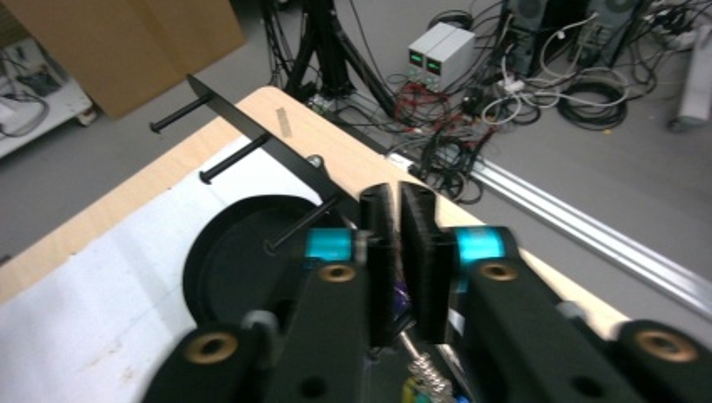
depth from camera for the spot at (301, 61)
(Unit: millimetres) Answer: The depth is 1300 millimetres.
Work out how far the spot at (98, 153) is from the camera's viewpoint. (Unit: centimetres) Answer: That's 156.1 centimetres.
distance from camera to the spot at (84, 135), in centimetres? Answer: It's roughly 165.4 centimetres from the lens.
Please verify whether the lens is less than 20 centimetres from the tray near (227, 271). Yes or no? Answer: no
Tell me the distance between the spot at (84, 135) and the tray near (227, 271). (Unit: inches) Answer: I get 67.9 inches.
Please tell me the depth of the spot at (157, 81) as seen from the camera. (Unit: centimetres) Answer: 170.0 centimetres or so.
